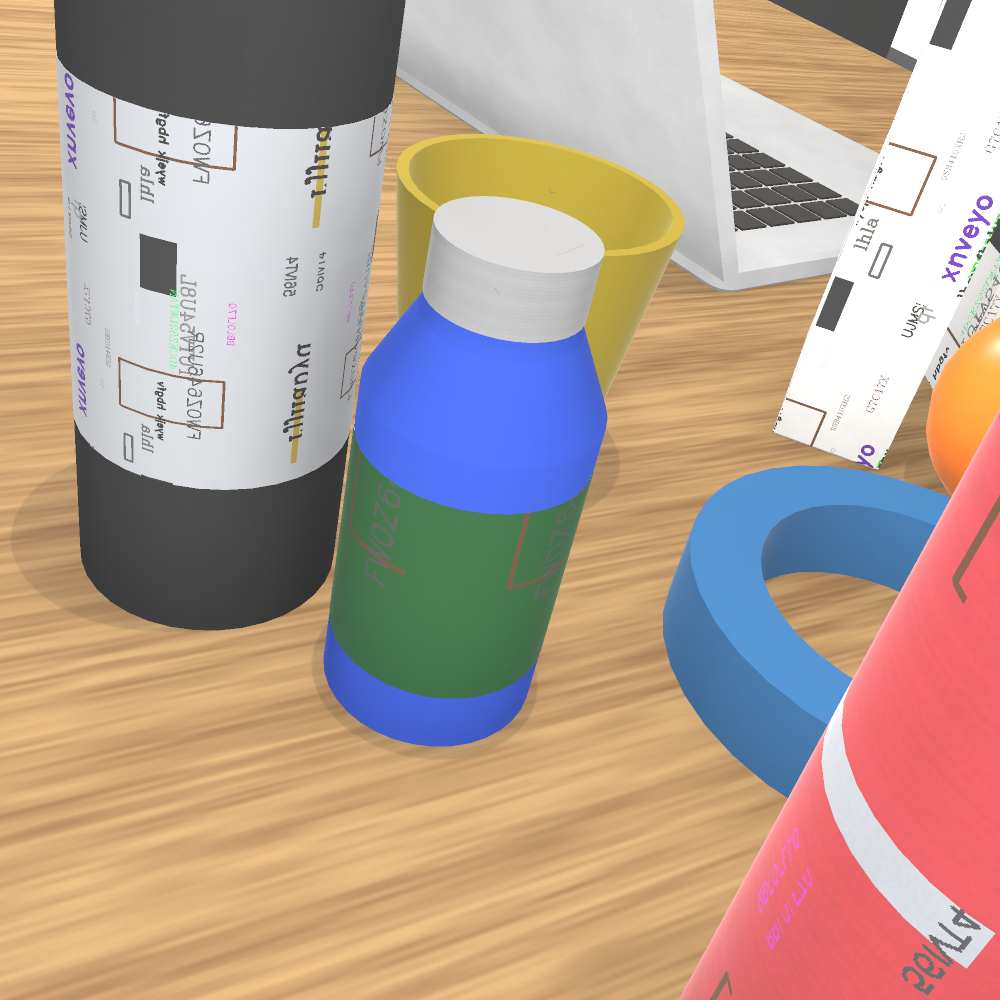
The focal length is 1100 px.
Query: The bottle near x=467, y=476 — depth? Answer in a sentence.
Result: It's 191 millimetres away.
Query: I want to know how far the laptop near x=649, y=121 is from the spot at x=865, y=179. Answer in a sentence.
Result: They're about 209 millimetres apart.
Query: Which is at less depth: the laptop near x=649, y=121 or the spot at x=775, y=827? Answer in a sentence.
Result: The spot at x=775, y=827 is nearer.
